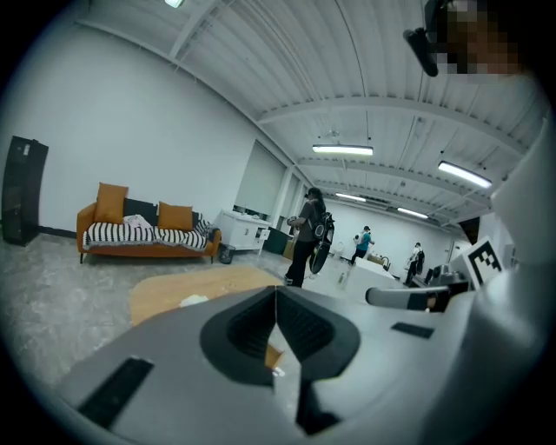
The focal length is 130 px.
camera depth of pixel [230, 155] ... 2.2m
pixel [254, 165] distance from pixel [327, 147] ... 1.7m
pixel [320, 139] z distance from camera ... 2.5m
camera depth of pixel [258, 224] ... 2.6m
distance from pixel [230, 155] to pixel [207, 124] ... 0.7m
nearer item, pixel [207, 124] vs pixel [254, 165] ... pixel [207, 124]
